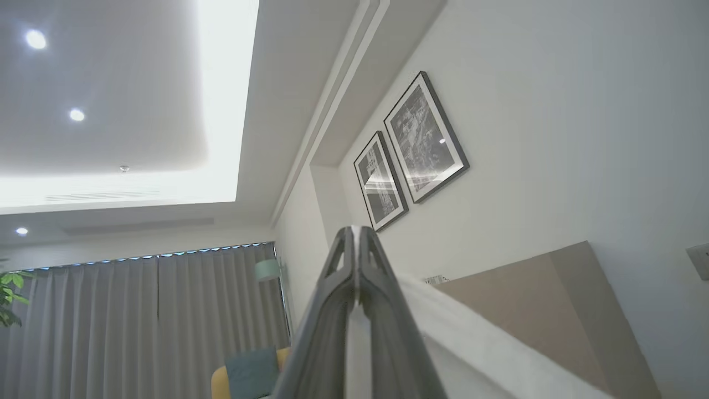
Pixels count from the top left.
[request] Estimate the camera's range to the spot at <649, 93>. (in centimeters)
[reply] Its depth is about 71.9 centimeters.
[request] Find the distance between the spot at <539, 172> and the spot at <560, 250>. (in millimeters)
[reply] Just about 359 millimeters.
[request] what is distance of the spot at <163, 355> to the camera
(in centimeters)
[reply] The spot at <163, 355> sits about 292.7 centimeters away.
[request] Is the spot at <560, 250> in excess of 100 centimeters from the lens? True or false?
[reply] False
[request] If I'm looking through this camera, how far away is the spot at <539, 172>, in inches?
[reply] Looks like 39.6 inches.
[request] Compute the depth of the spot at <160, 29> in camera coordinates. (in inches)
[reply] 58.0 inches or so.
